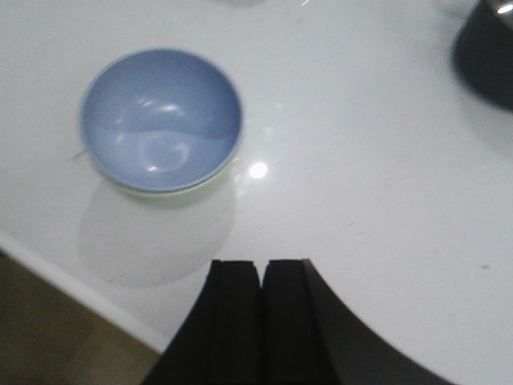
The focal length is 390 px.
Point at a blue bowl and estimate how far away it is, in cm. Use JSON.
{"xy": [161, 119], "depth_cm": 39.2}
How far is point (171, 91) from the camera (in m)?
0.387
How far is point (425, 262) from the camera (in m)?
0.361
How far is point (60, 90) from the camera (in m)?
0.441
